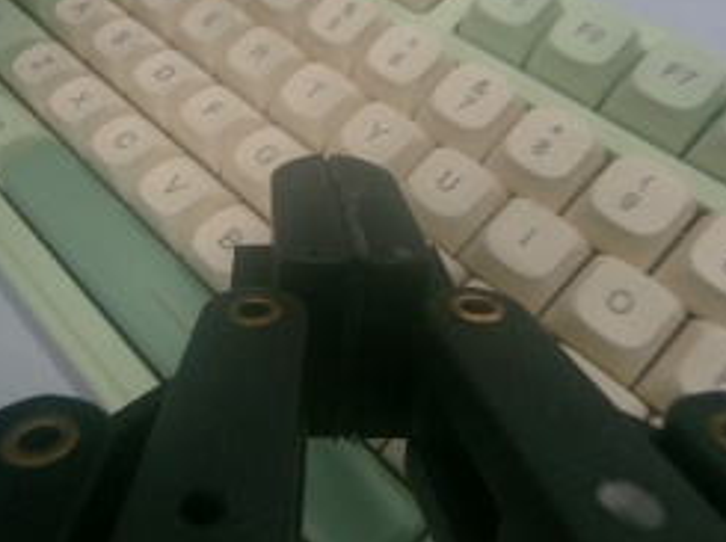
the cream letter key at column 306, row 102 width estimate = 18 mm
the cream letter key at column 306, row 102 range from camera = 142 mm
